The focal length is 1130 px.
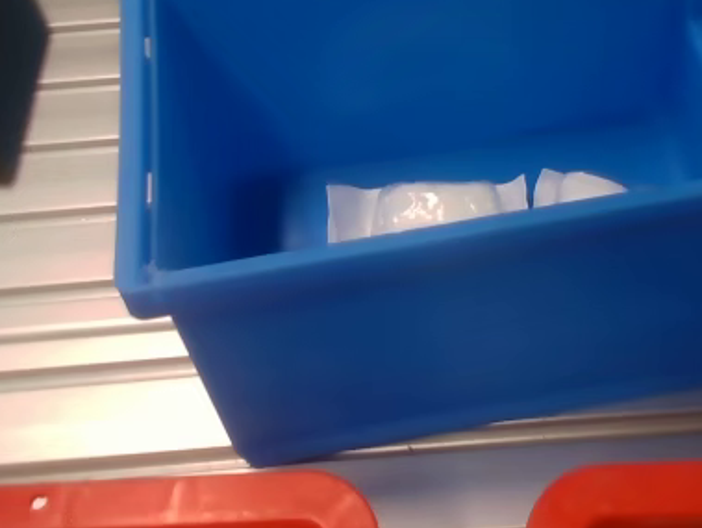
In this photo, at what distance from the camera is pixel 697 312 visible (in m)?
0.37

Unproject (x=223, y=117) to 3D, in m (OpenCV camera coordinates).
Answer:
(-0.052, -0.060, 0.464)

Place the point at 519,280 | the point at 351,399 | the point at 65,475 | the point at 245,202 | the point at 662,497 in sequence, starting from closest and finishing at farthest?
the point at 662,497 → the point at 519,280 → the point at 351,399 → the point at 65,475 → the point at 245,202

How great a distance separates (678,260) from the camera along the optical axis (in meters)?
0.34

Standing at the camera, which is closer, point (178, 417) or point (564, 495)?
point (564, 495)

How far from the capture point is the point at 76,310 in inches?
18.69

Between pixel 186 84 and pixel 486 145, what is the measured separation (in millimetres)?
140

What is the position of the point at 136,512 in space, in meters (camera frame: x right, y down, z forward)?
(-0.060, 0.069, 0.329)

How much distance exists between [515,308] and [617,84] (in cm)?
16.2

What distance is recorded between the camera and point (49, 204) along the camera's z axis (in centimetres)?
51.0

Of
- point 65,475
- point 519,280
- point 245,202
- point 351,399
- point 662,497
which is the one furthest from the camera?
point 245,202

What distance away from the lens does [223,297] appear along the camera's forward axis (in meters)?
0.32

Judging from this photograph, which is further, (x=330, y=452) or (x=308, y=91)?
(x=308, y=91)

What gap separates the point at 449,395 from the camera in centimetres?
39.8

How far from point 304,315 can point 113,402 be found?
0.14 meters

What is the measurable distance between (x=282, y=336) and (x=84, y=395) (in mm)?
131

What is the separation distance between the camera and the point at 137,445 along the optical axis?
434 millimetres

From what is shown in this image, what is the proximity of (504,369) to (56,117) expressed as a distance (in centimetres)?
26.5

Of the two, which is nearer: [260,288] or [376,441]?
[260,288]

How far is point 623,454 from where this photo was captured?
0.41 m

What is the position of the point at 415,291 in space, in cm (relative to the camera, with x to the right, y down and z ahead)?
(1.9, 0.8, 34.0)

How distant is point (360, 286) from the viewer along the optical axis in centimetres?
33.3

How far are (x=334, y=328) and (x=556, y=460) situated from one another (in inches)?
4.37
